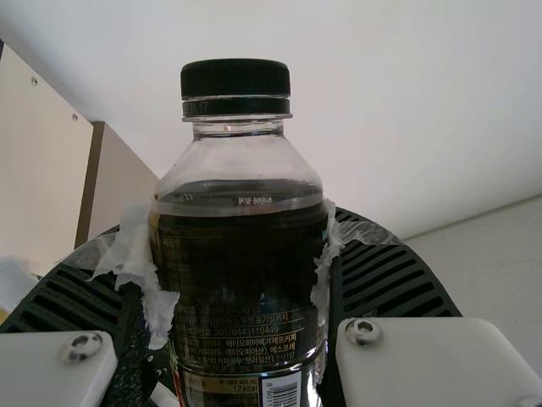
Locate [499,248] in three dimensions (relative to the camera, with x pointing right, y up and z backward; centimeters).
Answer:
(76.9, -17.1, -110.3)

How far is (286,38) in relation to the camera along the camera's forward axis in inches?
19.29

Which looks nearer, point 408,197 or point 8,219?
point 8,219

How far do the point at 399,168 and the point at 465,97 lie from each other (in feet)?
0.795

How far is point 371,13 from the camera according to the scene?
1.507 ft

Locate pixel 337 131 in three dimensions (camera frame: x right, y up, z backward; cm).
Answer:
(13.9, 14.0, -69.3)

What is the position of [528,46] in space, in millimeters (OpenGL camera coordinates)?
(401, 237, -511)

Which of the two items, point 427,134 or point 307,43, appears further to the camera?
point 427,134

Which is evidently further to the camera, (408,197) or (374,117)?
(408,197)

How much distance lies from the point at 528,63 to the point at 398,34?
0.241 metres

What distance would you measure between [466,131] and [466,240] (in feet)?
2.133

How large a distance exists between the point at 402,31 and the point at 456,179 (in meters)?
0.524

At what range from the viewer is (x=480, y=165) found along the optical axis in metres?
0.816

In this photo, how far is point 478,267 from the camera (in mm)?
1157

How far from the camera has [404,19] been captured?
469 millimetres

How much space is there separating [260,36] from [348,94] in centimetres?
20.0

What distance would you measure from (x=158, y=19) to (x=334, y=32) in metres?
0.251

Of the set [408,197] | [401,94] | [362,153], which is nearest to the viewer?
[401,94]

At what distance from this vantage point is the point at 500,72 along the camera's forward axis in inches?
21.93

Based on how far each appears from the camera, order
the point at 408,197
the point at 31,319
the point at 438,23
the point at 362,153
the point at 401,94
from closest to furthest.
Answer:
the point at 31,319
the point at 438,23
the point at 401,94
the point at 362,153
the point at 408,197

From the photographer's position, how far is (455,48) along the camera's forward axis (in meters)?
0.510

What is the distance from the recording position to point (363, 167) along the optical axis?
0.812 m

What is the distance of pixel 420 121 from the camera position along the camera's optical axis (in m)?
0.662
